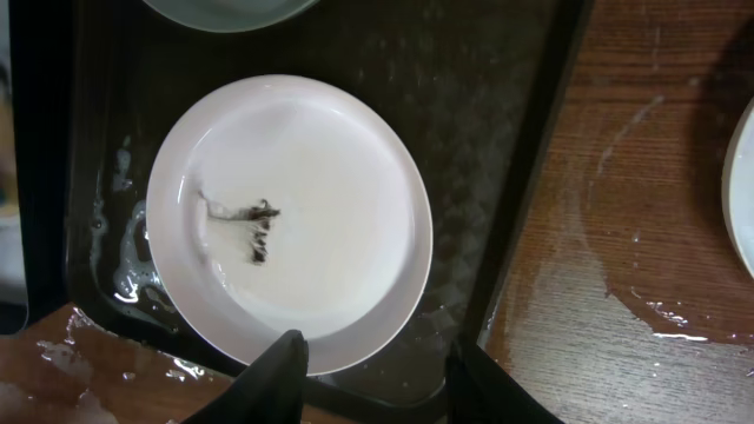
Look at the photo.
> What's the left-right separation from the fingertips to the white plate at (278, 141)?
6.2 cm left
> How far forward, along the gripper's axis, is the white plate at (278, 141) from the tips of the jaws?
16.9 cm
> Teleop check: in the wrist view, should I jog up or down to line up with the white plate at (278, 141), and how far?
1.0 cm up
